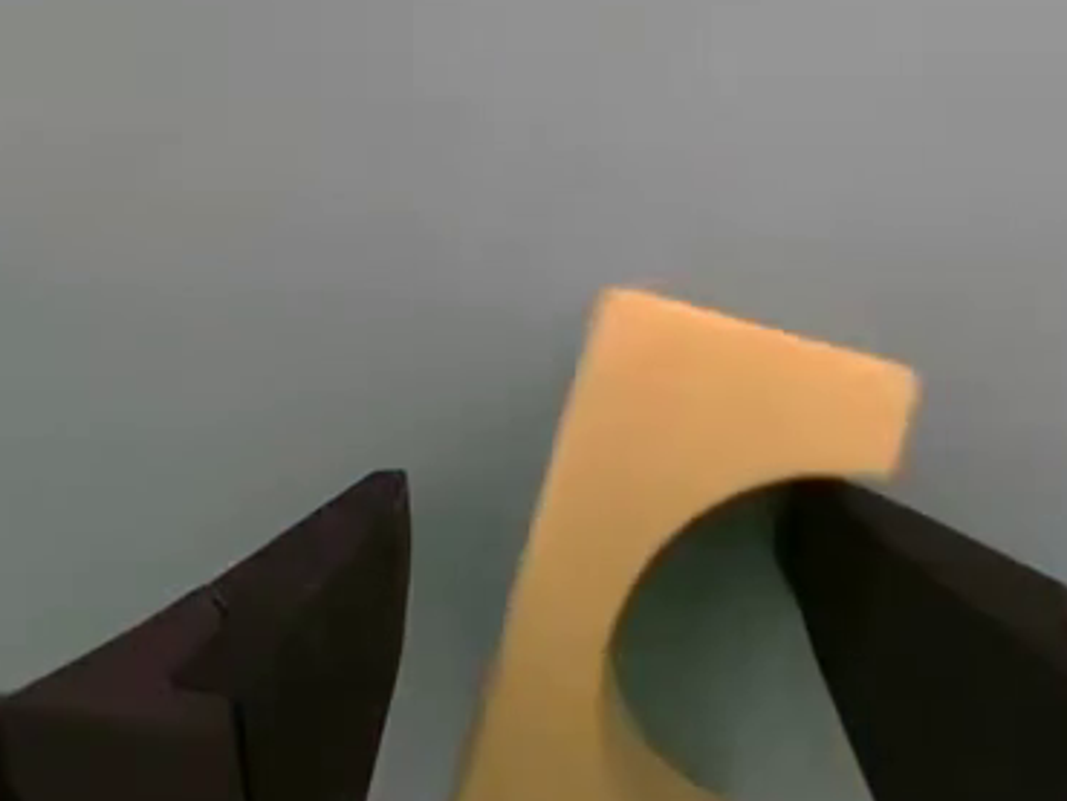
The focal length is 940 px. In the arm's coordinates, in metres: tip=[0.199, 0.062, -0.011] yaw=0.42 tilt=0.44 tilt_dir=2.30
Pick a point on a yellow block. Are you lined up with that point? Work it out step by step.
Yellow block: at (695, 440)
Where the gripper would land: (602, 505)
Offset right in the image ~ 0.009 m
Offset up in the image ~ 0.008 m
Image right, in the arm's axes = (cos(yaw), sin(yaw)) = (cos(0.42), sin(0.42)) = (0.913, 0.408)
Image up, in the arm's axes = (-sin(yaw), cos(yaw)) = (-0.408, 0.913)
Move = offset right * image right + offset up * image up = 0.009 * (0.913, 0.408) + 0.008 * (-0.408, 0.913) = (0.005, 0.011) m
New position = tip + move = (0.199, 0.062) + (0.005, 0.011) = (0.204, 0.073) m
Distance to move = sqrt(0.005**2 + 0.011**2) = 0.012 m
Lined up (within 0.02 m)? 0.012 < 0.02, so yes
